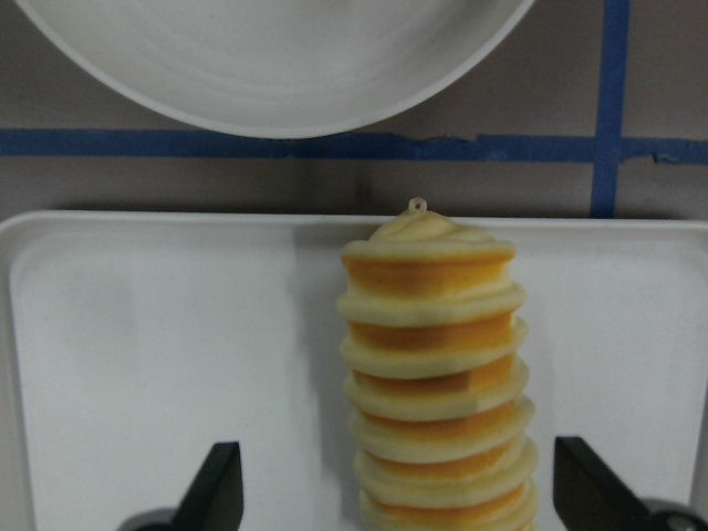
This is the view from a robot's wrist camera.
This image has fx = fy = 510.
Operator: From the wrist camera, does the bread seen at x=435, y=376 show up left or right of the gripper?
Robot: right
